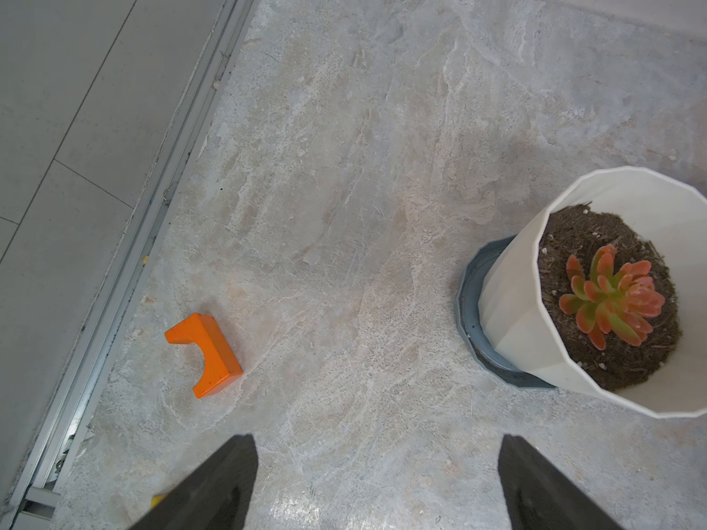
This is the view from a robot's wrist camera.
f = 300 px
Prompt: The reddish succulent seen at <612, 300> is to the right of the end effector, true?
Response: Yes

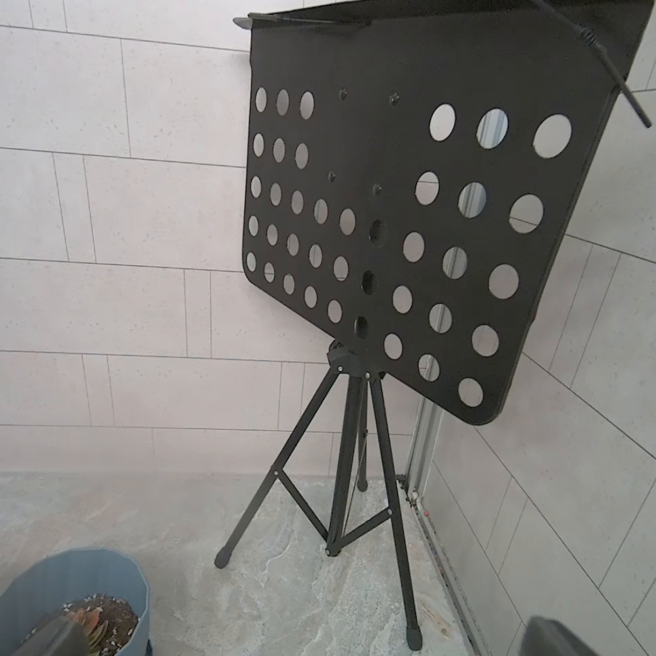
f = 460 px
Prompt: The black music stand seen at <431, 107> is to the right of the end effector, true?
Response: Yes

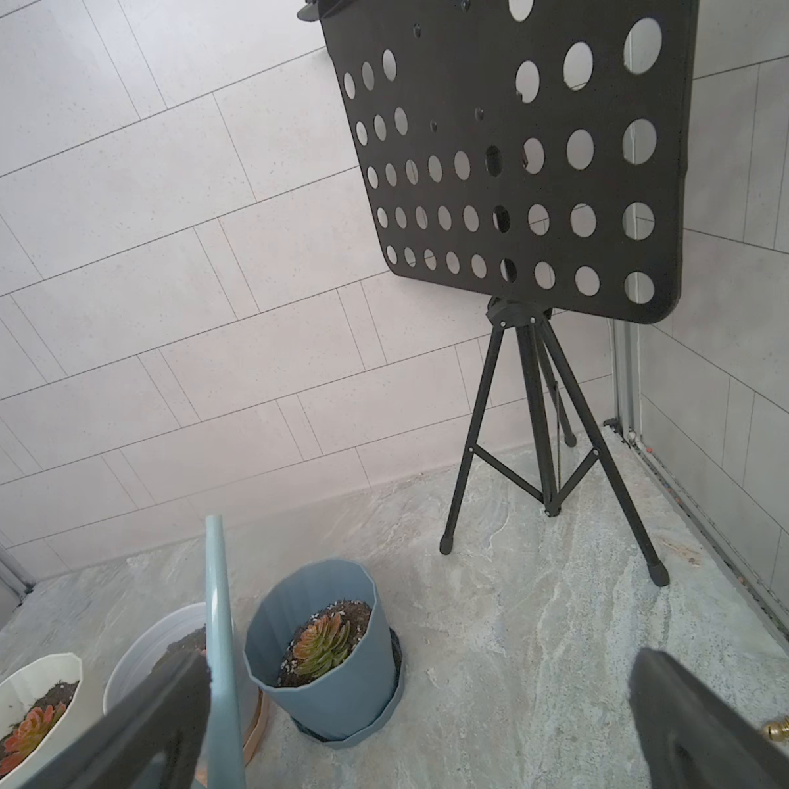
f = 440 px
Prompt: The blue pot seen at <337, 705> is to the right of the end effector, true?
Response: No

